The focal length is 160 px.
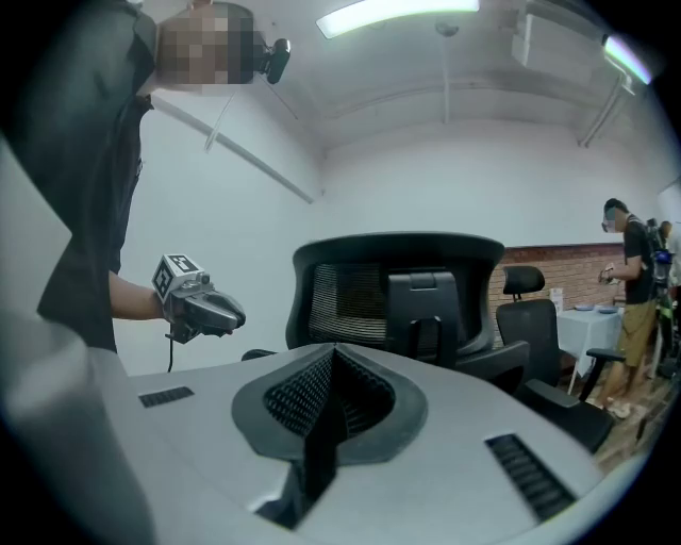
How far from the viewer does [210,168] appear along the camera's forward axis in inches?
32.06

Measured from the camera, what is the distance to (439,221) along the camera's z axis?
4.763ft

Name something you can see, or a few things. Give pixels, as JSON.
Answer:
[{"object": "backrest", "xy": [399, 293]}]

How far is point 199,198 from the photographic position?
78.1cm

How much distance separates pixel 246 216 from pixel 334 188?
1.262m

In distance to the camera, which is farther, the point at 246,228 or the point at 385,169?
the point at 385,169

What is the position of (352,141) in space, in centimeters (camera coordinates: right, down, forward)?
(18.5, -182.3, 193.5)

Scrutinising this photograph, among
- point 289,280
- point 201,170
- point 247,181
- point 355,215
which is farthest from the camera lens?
point 355,215

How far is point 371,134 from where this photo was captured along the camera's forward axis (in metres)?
1.818

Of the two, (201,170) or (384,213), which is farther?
(384,213)

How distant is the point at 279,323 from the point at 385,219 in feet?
4.928

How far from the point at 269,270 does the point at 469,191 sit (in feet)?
7.013

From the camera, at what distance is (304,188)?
5.600 ft

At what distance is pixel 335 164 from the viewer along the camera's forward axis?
2020mm

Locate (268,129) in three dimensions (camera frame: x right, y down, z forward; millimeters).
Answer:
(-676, -1331, 1172)

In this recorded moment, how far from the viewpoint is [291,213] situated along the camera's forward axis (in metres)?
1.560

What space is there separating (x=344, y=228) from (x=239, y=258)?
3.918 ft

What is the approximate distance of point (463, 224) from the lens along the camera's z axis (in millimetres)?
1352
